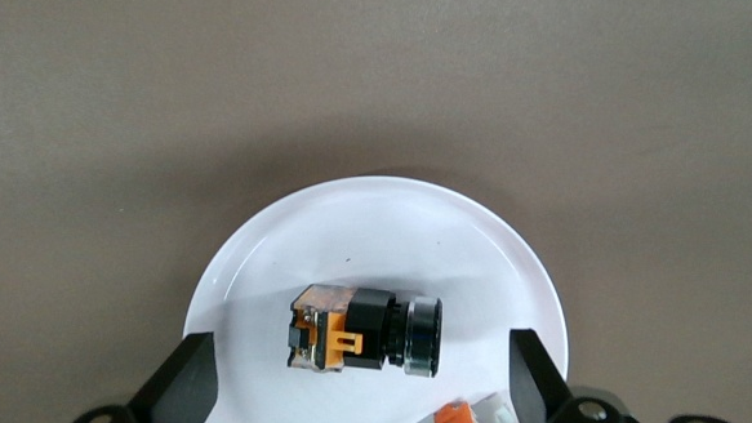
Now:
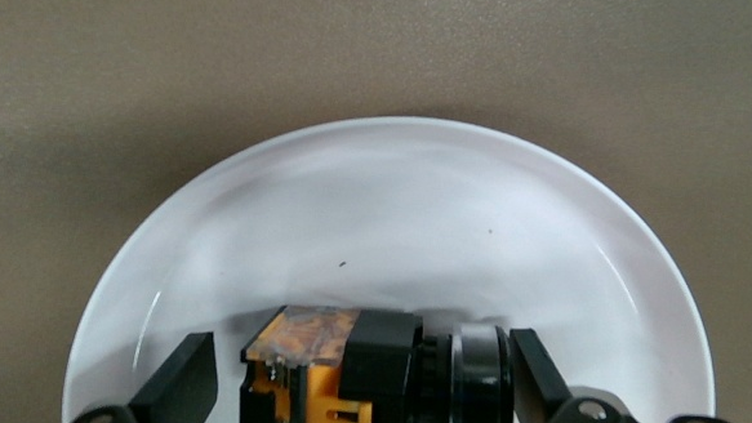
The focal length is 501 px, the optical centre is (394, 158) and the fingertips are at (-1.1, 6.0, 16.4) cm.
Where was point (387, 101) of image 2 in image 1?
[378, 163]
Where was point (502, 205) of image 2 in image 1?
[445, 227]
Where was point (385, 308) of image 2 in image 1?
[372, 286]
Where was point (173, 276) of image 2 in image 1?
[247, 264]
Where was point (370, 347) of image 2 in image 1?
[363, 306]
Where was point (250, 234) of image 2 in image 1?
[293, 241]
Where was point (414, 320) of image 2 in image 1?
[389, 294]
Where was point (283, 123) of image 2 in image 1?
[314, 173]
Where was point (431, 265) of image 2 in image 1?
[401, 261]
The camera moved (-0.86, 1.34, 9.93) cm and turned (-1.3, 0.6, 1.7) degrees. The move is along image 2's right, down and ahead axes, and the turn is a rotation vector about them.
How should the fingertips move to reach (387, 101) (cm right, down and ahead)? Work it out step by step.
Same point in image 1: (378, 163)
Lens distortion: small
With the camera's turn undone = (378, 163) rotated by (1.3, -0.6, -1.7) degrees = (373, 152)
Shift in y = 152 − 101 = 51 px
Pixels from centre = 152 − 158 = -6 px
Depth = (focal length × move down − pixels from centre × move ahead) ÷ shift = (501 × 1.34 − (-6) × 9.93) ÷ 51 = (671.34 − (-59.58)) ÷ 51 = 730.92 ÷ 51 = 14.3 cm
Right of the camera = (x − centre x) × depth ÷ focal length = (387 − 394) × 14.3 ÷ 501 = -0.2 cm
Down from the camera = (y − centre y) × depth ÷ focal length = (101 − 158) × 14.3 ÷ 501 = -1.6 cm
Offset = (right, down, depth) − fingertips = (-0.2, -1.6, 14.3) − (-1.1, 6.0, 16.4) = (0.9, -7.6, -2.1) cm
Between the fingers? no
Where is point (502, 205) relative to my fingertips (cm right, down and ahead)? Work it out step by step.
Same point in image 1: (445, 227)
Lens distortion: small
With the camera's turn undone = (445, 227) rotated by (1.3, -0.6, -1.7) degrees = (441, 214)
Shift in x = 441 − 502 = -61 px
Pixels from centre = 441 − 394 = 47 px
Depth = (focal length × move right − pixels from centre × move ahead) ÷ shift = (501 × (-0.86) − 47 × 9.93) ÷ (-61) = (-430.86 − 466.71) ÷ (-61) = -897.57 ÷ (-61) = 14.7 cm
Right of the camera = (x − centre x) × depth ÷ focal length = (502 − 394) × 14.7 ÷ 501 = 3.2 cm
Down from the camera = (y − centre y) × depth ÷ focal length = (205 − 158) × 14.7 ÷ 501 = 1.4 cm
Offset = (right, down, depth) − fingertips = (3.2, 1.4, 14.7) − (-1.1, 6.0, 16.4) = (4.3, -4.6, -1.7) cm
Between the fingers? no
